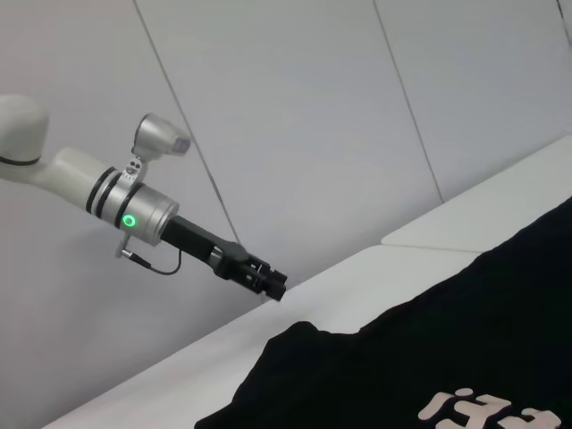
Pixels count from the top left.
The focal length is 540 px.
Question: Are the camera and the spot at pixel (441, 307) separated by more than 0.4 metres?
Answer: yes

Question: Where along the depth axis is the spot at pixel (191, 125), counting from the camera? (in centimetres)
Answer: ~87.3 centimetres

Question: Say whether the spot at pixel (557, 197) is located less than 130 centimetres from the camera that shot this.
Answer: yes

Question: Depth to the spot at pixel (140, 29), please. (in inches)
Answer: ~33.3 inches

